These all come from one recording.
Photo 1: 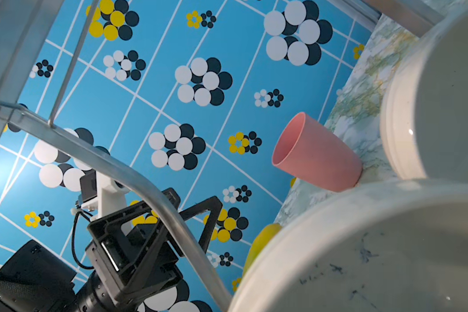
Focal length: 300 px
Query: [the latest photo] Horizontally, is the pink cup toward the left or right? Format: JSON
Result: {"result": "right"}
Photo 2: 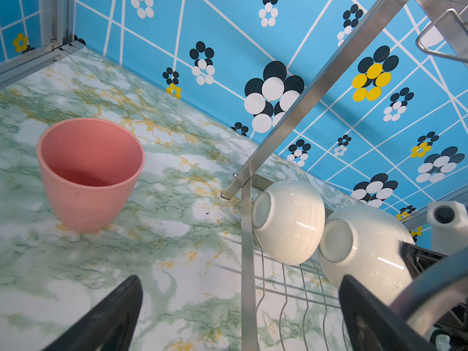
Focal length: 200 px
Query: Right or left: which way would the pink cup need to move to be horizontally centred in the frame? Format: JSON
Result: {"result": "right"}
